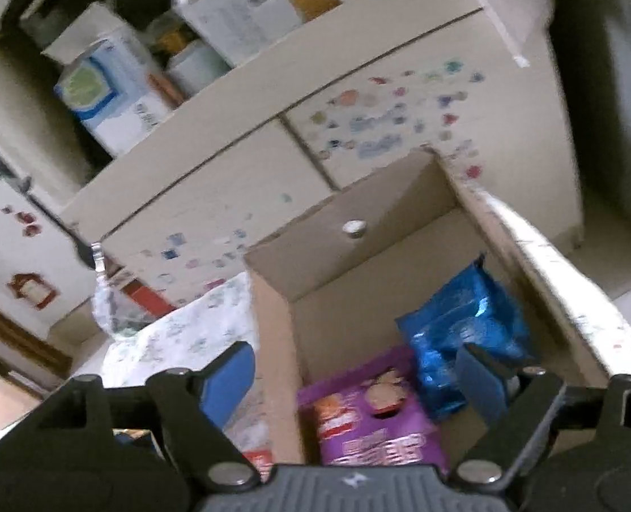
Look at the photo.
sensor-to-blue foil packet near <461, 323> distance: 23.7 centimetres
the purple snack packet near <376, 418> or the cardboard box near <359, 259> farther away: the cardboard box
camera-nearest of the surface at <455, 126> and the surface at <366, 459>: the surface at <366, 459>
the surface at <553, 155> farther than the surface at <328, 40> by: 9.0 centimetres
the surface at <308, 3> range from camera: 31.0 centimetres
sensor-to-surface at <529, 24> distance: 28.5 centimetres
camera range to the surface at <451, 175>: 31.9 centimetres
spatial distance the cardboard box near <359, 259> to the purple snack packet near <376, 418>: 16.2 centimetres
